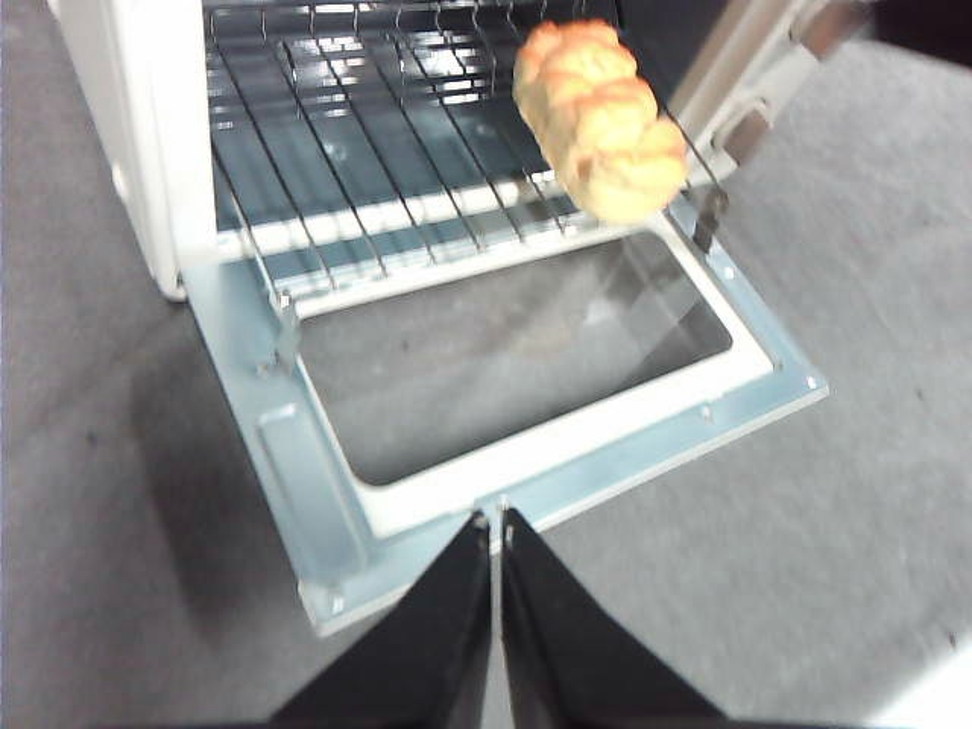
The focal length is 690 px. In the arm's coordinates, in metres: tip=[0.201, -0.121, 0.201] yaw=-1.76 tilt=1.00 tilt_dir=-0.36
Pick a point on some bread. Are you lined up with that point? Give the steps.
Bread: pixel (588, 110)
Where the gripper would land if lowered vertically: (380, 690)
Gap right in the picture ≈ 0.056 m
Gap up in the picture ≈ 0.222 m
Picture right, in the arm's axes = (cos(yaw), sin(yaw)) = (cos(-1.76), sin(-1.76)) = (-0.188, -0.982)
Picture up, in the arm's axes = (-sin(yaw), cos(yaw)) = (0.982, -0.188)
Move = gap right × picture right + gap up × picture up = 0.056 × (-0.188, -0.982) + 0.222 × (0.982, -0.188) = (0.207, -0.097) m
Target = tip + move = (0.201, -0.121) + (0.207, -0.097) = (0.408, -0.218) m
Distance to move = √(0.207² + (-0.097)²) = 0.229 m
Lined up (within 0.02 m)? 0.229 ≥ 0.02, so no
